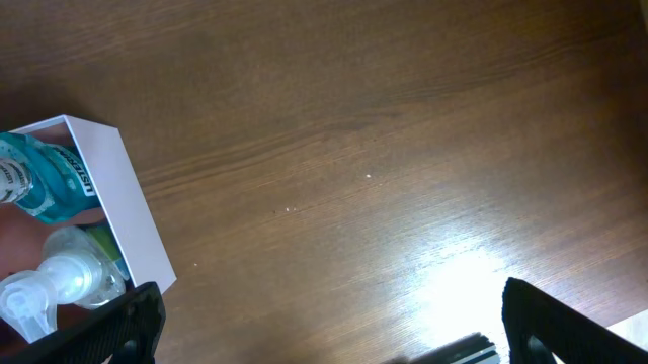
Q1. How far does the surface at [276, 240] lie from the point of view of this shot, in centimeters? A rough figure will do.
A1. It's about 40 centimeters away.

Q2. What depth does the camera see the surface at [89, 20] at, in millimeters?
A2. Approximately 371 millimeters.

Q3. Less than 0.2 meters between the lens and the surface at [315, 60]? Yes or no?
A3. No

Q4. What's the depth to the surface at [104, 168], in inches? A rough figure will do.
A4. It's roughly 13 inches from the lens.

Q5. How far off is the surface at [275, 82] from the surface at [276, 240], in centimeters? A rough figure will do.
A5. Around 19 centimeters, point to point.

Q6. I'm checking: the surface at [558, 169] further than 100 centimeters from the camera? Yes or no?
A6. No

